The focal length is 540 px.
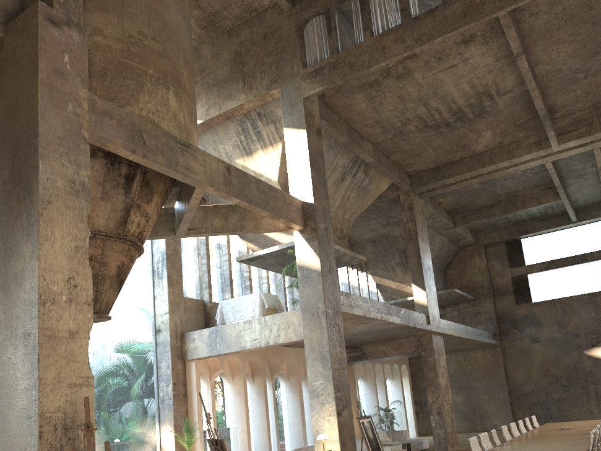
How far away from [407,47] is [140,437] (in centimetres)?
4523

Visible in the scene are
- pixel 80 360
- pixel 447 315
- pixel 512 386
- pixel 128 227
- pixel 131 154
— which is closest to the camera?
pixel 80 360

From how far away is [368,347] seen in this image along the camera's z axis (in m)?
18.5

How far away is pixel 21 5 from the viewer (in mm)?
6995

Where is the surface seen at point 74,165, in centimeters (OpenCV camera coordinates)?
(-249, -65, 617)

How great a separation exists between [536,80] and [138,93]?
9822mm

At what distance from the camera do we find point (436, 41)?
38.0 ft

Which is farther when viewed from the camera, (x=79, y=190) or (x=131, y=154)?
(x=131, y=154)

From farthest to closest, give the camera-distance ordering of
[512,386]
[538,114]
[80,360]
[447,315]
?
[447,315] > [512,386] > [538,114] > [80,360]

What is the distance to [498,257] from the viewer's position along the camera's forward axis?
26.2 metres

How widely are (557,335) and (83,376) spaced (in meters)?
23.3

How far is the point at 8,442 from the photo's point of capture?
5.11 m

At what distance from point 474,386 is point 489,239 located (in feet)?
23.3

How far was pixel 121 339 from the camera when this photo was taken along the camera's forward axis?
54.3 meters

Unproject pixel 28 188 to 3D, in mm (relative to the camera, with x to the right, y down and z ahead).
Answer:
(-2831, -380, 5804)

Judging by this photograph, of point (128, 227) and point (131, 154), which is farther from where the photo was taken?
point (128, 227)

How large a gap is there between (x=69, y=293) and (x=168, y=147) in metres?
3.86

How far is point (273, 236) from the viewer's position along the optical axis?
15619 mm

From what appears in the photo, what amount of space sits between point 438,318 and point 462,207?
6279 mm

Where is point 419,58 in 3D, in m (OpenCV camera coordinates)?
(2.72, -3.77, 13.05)

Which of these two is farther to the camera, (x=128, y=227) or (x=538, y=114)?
(x=538, y=114)

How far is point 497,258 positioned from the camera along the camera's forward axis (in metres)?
26.2

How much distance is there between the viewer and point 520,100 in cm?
1523
